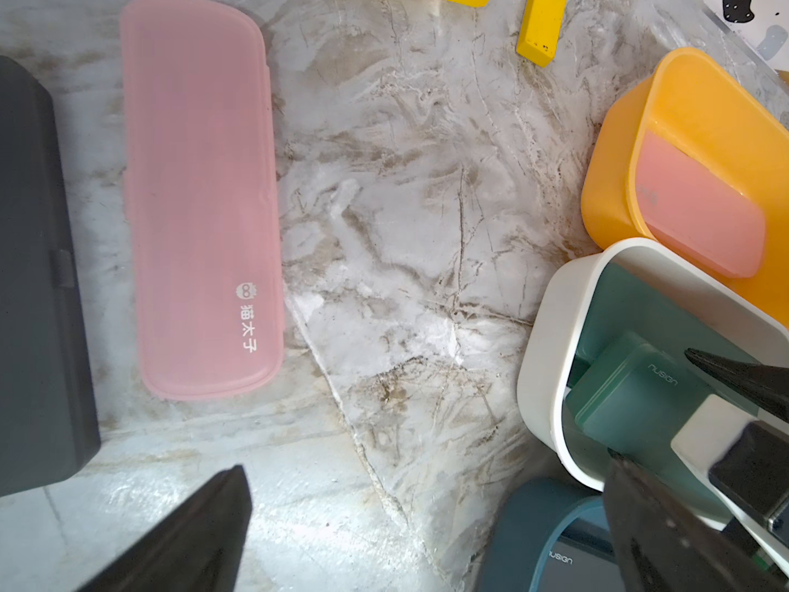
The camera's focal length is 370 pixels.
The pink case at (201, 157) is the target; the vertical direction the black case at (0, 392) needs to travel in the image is up.
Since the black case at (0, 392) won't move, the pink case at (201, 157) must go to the left in the image to meet it.
